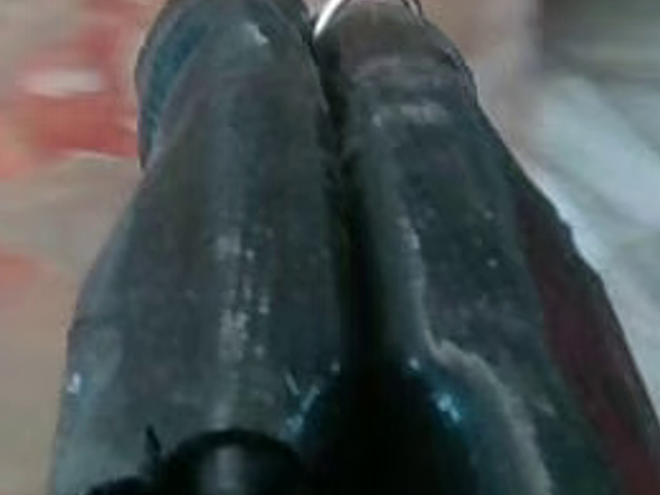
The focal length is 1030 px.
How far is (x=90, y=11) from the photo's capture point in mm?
352

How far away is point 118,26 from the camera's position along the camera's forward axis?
35.9cm

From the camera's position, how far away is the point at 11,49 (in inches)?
13.87

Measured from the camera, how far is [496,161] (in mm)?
68

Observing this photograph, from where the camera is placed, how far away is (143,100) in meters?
0.09

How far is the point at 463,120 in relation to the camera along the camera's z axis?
0.232 feet
